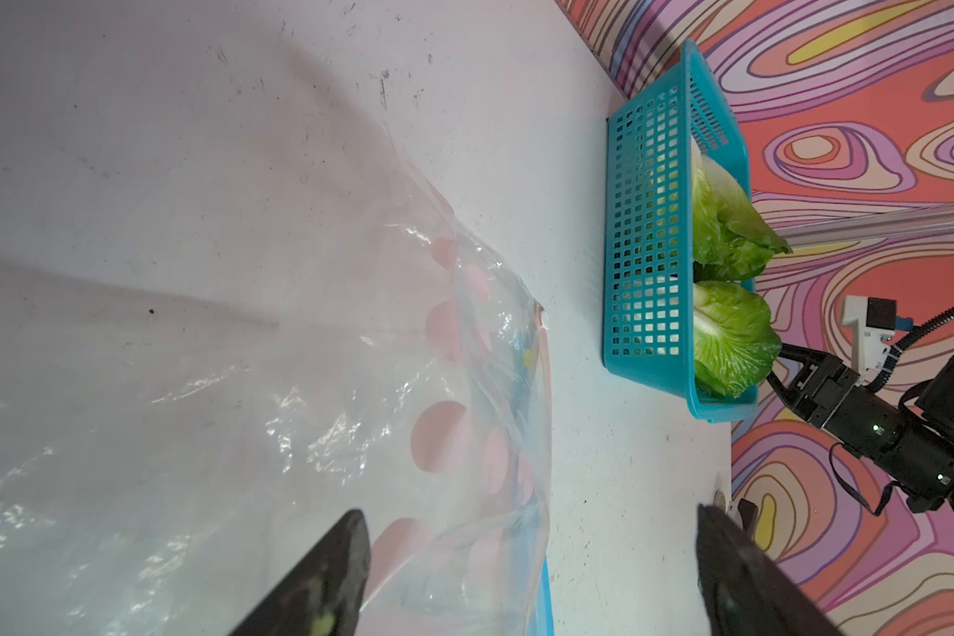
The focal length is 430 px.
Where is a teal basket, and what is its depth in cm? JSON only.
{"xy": [677, 108], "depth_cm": 42.6}
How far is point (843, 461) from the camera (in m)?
0.747
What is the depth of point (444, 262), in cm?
30.0
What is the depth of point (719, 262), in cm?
46.4
